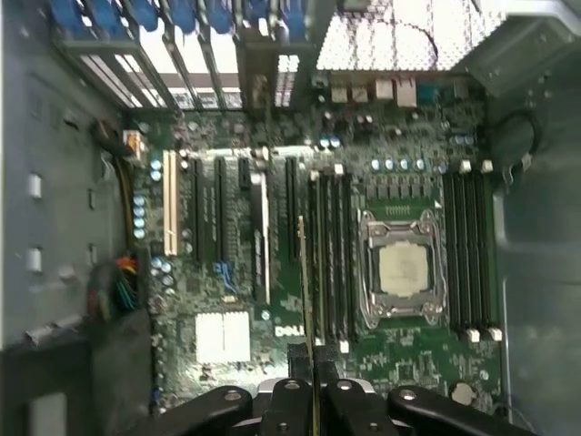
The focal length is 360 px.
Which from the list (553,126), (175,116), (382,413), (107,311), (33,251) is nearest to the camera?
(382,413)

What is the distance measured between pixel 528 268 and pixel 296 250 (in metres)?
0.191

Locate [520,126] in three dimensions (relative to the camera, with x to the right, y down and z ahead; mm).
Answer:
(189, -76, 294)

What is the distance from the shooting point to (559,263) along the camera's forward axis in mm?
260

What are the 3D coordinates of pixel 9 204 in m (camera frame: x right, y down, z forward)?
(-0.132, -0.006, 0.167)

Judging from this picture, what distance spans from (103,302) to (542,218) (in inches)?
12.88

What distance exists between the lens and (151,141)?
0.310 metres

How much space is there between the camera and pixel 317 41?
0.245 metres

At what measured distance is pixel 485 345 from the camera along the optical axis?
323 mm

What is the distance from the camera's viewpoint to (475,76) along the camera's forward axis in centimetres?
28.8

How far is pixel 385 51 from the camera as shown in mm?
263

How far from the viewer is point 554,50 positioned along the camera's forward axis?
0.219m

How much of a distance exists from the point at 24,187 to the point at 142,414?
18.0 centimetres

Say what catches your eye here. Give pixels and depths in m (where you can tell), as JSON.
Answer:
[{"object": "processor socket", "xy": [401, 269], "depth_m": 0.313}, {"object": "stick", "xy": [305, 283]}]

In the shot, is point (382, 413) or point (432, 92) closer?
point (382, 413)

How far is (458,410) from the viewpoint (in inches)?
3.92

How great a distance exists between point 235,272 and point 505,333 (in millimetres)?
247

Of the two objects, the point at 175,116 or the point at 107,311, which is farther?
the point at 175,116
